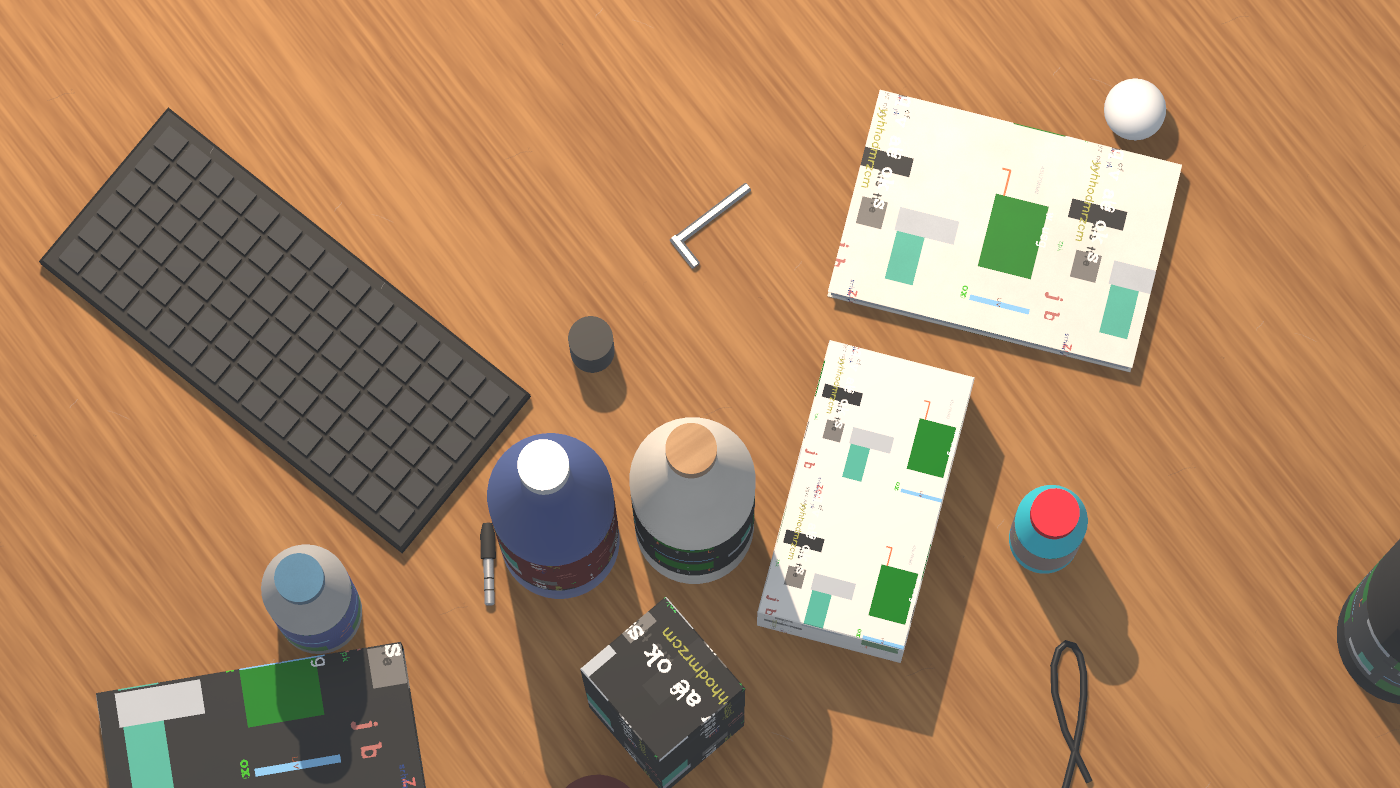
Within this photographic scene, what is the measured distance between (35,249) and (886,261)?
0.548 m

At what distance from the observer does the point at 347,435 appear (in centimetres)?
321.5

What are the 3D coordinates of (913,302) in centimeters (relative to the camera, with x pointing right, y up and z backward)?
(13.7, 5.9, -322.9)

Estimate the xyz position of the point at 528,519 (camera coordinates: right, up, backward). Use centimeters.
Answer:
(-10.2, -7.5, -300.0)

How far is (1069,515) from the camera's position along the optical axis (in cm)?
310.7

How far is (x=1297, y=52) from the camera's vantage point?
327.3 centimetres

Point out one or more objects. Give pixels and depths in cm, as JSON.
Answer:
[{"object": "cylinder", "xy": [591, 344], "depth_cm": 319.7}, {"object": "bottle", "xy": [693, 499], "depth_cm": 299.2}]

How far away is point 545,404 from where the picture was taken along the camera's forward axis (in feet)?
10.615

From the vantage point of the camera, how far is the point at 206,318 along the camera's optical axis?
10.594 ft

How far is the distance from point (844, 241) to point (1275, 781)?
43.9 cm

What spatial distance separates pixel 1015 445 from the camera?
3.229 m

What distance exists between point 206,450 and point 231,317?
8.7 cm

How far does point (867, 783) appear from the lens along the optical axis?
10.473 ft

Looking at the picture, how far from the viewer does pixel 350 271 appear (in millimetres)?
3237

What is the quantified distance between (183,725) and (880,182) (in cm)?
56.3
